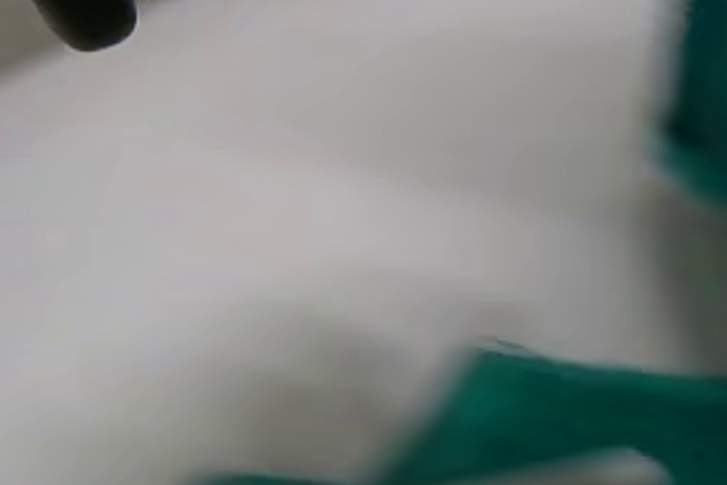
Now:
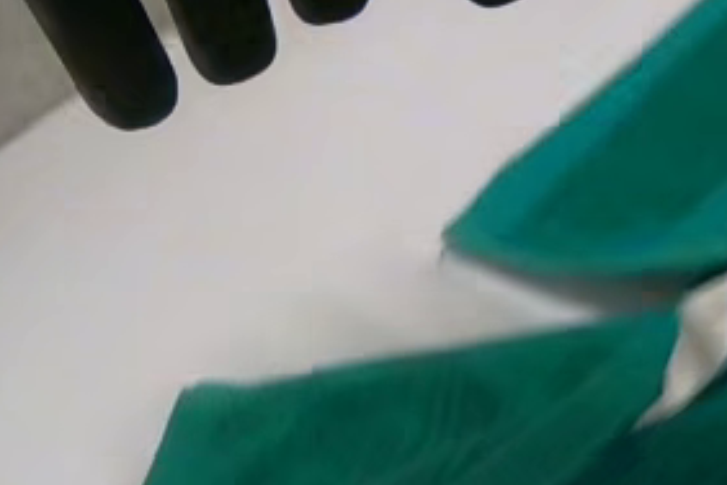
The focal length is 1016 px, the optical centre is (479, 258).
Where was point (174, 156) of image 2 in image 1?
out of view
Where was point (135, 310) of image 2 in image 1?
out of view
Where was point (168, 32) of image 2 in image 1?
out of view
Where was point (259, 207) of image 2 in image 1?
out of view
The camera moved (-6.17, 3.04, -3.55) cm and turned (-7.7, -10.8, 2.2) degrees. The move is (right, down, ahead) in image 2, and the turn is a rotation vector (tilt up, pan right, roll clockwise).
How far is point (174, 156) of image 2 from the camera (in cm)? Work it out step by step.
In image 1: out of view, so can't triangulate
Depth by eye ≈ 47.7 cm
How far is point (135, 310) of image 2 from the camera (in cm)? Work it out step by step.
In image 1: out of view, so can't triangulate
Depth by eye ≈ 37.6 cm
